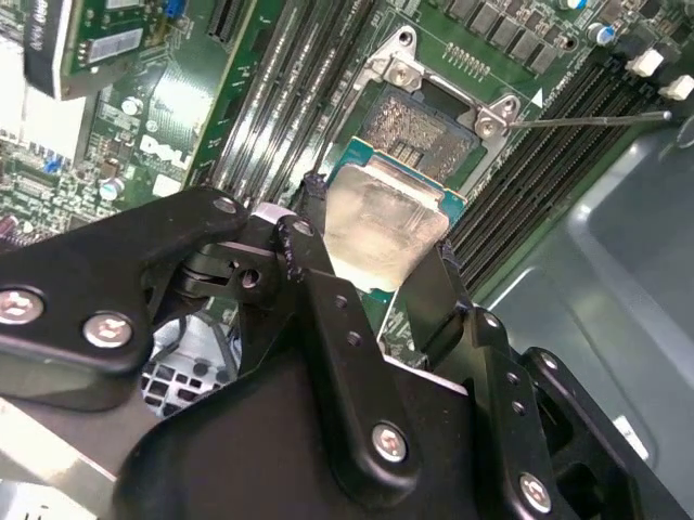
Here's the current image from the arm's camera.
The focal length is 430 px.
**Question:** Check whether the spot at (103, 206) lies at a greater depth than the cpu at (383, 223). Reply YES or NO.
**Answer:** YES

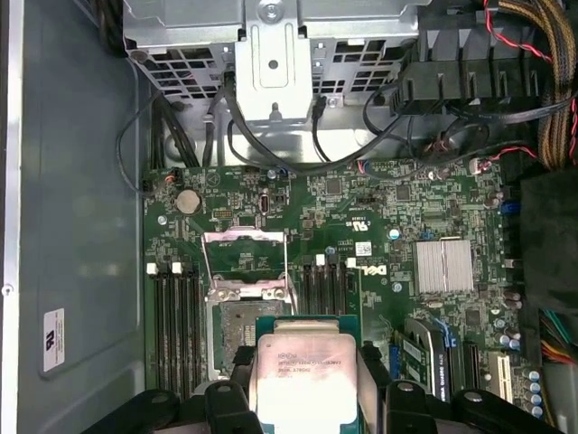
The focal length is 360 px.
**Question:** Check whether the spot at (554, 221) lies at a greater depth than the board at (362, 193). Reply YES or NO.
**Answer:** NO

